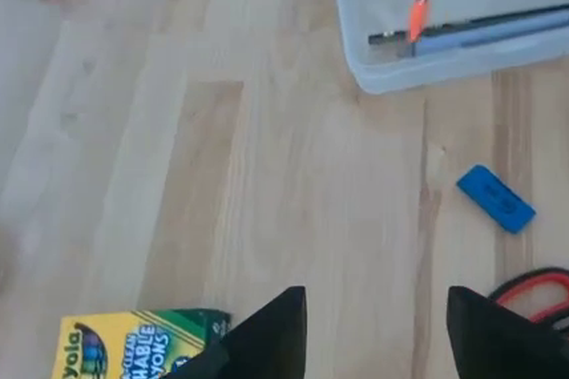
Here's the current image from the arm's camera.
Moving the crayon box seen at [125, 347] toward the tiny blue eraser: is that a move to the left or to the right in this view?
right
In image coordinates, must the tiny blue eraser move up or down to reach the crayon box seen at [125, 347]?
down
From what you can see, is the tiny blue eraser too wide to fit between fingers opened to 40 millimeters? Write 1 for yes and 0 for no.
0
